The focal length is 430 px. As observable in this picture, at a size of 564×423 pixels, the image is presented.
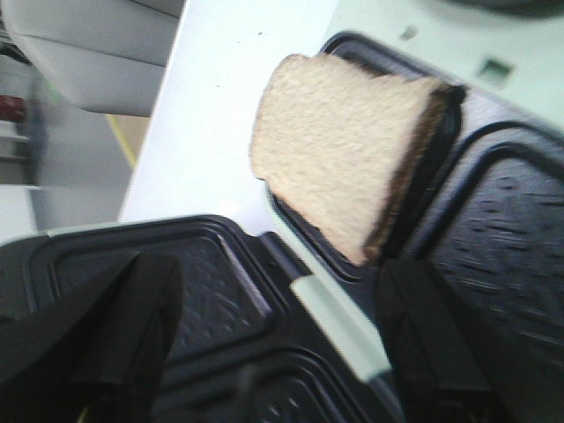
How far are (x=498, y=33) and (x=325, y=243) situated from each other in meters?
0.16

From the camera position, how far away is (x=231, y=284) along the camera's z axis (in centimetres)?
27.4

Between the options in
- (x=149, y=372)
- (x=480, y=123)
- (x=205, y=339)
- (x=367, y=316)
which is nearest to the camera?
(x=149, y=372)

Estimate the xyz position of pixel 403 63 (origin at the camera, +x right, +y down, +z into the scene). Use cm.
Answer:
(6.8, -7.3, 24.7)

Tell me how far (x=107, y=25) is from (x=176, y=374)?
38.13 inches

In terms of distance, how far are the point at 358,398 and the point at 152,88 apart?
95.5 centimetres

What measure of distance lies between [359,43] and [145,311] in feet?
0.75

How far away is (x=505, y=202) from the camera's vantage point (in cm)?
20.6

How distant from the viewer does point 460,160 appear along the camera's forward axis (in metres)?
0.22

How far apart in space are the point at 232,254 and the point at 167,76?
0.41 m

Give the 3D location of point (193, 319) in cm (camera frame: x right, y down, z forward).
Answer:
(-5.0, 7.1, 24.3)

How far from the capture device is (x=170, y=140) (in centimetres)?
61.2

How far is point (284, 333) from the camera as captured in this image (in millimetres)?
249

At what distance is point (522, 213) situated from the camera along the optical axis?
200 mm

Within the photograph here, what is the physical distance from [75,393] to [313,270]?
0.750 ft

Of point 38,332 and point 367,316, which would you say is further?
point 367,316

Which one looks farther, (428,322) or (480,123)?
(480,123)

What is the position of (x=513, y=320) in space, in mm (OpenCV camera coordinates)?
(107, 60, 202)

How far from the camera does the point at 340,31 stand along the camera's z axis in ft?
0.93

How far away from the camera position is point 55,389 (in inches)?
2.79

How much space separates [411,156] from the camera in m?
0.23

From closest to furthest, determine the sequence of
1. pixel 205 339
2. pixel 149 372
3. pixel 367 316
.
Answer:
1. pixel 149 372
2. pixel 205 339
3. pixel 367 316

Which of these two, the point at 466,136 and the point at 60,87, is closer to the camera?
the point at 466,136
